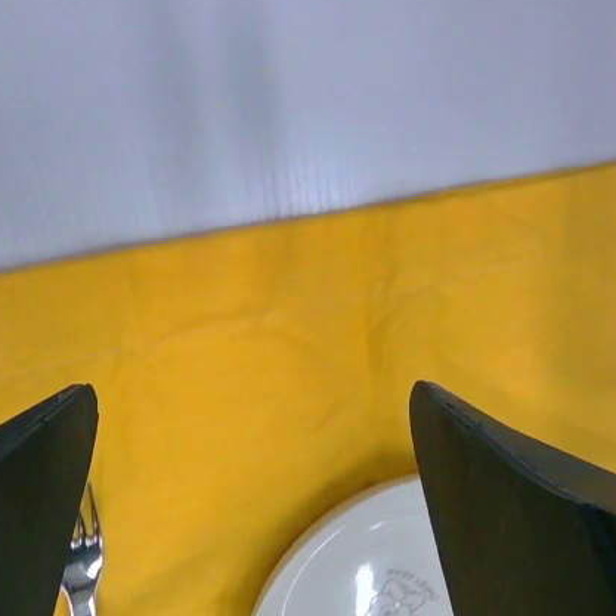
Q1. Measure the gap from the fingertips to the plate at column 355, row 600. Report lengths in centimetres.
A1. 23.3 cm.

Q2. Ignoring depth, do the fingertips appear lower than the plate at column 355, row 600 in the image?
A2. No.

